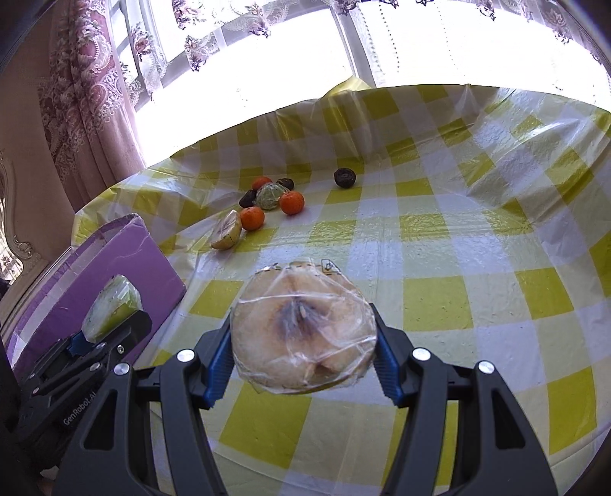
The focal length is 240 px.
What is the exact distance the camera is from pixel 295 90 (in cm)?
47.3

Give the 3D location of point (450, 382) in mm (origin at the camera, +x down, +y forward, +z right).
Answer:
(46, 62, 51)

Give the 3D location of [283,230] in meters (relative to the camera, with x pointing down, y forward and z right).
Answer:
(-0.031, 0.338, -0.030)

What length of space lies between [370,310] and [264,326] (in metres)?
0.047

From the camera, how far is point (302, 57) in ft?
1.472

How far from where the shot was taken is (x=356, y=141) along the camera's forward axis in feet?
1.428

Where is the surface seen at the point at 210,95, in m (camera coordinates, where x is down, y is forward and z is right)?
(-0.422, 0.497, -0.255)

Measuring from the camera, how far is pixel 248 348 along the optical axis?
8.7cm

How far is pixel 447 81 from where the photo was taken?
337 mm

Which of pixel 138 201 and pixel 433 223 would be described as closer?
pixel 433 223

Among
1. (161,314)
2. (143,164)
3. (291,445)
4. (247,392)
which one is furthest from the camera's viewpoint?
(143,164)

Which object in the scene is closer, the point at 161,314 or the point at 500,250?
the point at 500,250

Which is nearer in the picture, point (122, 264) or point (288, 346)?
point (288, 346)

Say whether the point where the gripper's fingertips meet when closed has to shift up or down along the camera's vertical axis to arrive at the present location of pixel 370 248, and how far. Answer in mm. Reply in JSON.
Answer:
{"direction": "up", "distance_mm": 40}

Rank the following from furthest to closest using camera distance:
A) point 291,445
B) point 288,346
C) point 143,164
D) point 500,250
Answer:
point 143,164 > point 500,250 > point 291,445 > point 288,346

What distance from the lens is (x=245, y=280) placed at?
0.873 feet

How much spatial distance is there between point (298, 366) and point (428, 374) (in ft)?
0.153

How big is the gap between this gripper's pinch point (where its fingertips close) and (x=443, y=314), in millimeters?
110

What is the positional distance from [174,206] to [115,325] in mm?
401

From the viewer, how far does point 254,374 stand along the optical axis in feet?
0.265

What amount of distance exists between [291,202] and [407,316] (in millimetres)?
248

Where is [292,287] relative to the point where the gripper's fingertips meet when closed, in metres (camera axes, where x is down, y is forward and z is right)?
(-0.021, -0.024, -0.007)

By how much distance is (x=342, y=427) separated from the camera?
0.375 feet

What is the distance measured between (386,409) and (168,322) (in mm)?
248

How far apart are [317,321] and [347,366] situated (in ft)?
0.073

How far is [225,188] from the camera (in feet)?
1.695

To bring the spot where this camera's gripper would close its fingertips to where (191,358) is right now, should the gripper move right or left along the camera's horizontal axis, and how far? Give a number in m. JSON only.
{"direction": "left", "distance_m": 0.042}
